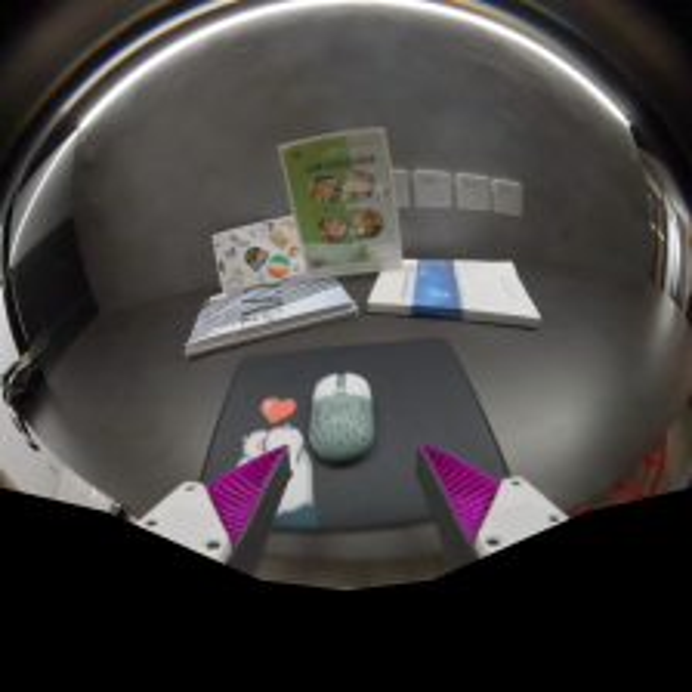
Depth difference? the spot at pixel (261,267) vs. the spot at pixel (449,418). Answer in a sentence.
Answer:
The range offset of the spot at pixel (261,267) beyond the spot at pixel (449,418) is 33.8 centimetres.
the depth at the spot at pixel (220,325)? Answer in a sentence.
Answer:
The spot at pixel (220,325) has a depth from the camera of 45.1 centimetres.
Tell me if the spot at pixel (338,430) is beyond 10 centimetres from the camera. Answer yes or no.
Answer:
yes
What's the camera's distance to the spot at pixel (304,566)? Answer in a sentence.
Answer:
From the lens, the spot at pixel (304,566) is about 15.2 centimetres away.
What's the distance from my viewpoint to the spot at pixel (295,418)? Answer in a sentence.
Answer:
The camera sees the spot at pixel (295,418) at a depth of 27.9 centimetres.
